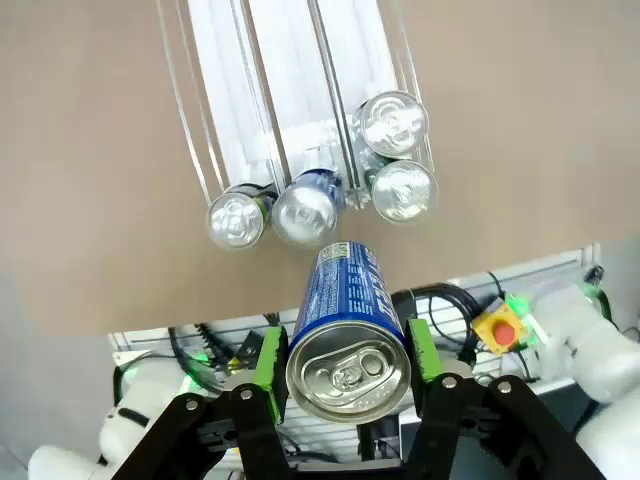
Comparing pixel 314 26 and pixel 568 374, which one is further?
pixel 568 374

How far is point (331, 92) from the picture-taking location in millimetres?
378

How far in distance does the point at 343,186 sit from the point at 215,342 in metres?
0.432

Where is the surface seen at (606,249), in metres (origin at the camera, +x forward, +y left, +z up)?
(0.588, -0.578, 0.016)

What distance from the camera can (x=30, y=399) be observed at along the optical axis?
4.198 feet

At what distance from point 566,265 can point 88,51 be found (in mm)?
883

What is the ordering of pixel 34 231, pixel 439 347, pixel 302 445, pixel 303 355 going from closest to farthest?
1. pixel 303 355
2. pixel 34 231
3. pixel 439 347
4. pixel 302 445

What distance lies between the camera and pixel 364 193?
0.414m

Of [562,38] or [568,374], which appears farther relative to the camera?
[568,374]

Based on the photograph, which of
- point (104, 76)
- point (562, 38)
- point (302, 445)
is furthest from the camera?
point (302, 445)

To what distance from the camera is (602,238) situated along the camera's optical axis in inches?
16.90

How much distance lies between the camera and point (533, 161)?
39.7cm

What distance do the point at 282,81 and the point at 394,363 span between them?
1.141ft

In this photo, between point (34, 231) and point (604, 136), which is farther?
point (34, 231)

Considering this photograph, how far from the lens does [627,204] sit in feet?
1.338

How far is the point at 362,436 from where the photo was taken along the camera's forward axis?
2.265ft

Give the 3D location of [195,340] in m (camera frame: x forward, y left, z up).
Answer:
(0.678, 0.262, -0.166)

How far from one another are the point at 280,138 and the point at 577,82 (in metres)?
0.397

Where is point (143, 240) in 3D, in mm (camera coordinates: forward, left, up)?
(458, 254, 23)

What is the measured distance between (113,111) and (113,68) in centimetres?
6.0

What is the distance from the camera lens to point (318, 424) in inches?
29.38

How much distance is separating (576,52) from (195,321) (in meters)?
0.657

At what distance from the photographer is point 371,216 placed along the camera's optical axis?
17.07 inches
